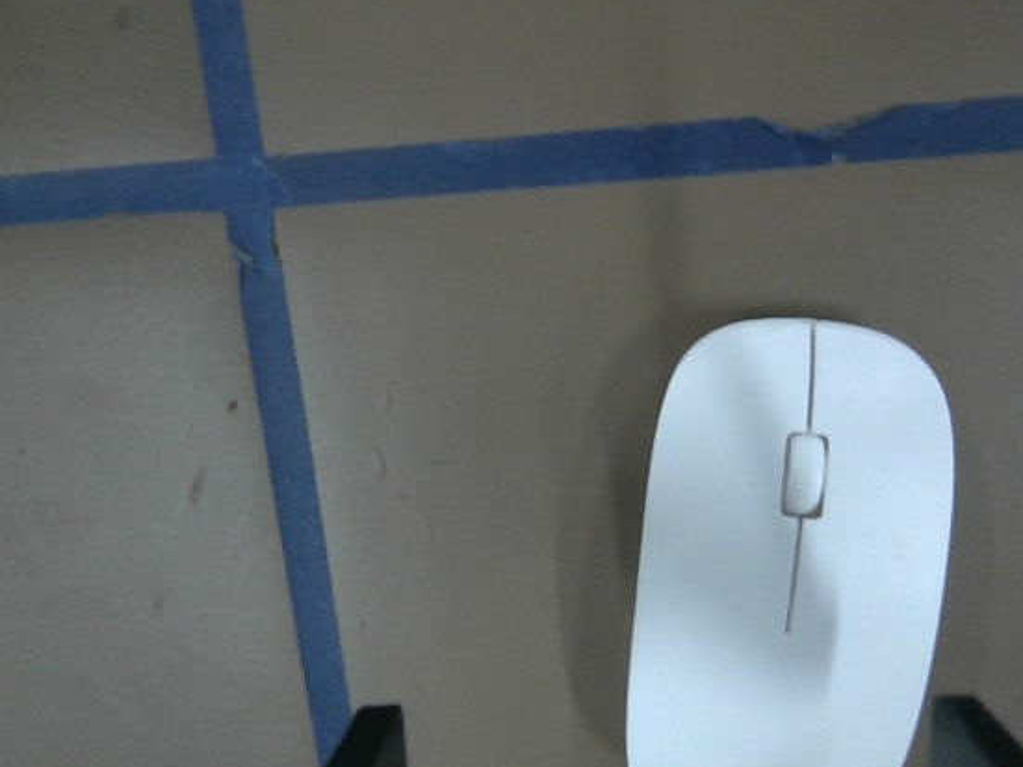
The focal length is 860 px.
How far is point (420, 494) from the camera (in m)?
0.189
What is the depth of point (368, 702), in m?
0.204
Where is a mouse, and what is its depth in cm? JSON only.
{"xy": [799, 500], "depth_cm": 16.2}
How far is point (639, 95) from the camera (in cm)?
16.4
